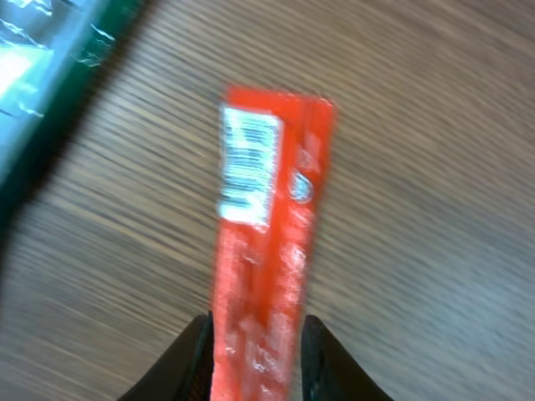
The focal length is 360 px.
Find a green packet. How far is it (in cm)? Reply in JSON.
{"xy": [5, 59], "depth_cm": 9.5}
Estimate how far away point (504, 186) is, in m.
0.117
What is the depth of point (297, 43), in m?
0.111
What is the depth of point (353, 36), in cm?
11.1
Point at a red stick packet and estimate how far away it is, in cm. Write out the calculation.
Position in the image: (276, 129)
Endpoints: (218, 243), (308, 248)
Apparent size = √((308 − 218)² + (248 − 243)²) = 90 px
True size ≈ 2.9 cm
Depth = focal length × true size / apparent size = 360 × 2.9 / 90 = 11.6 cm
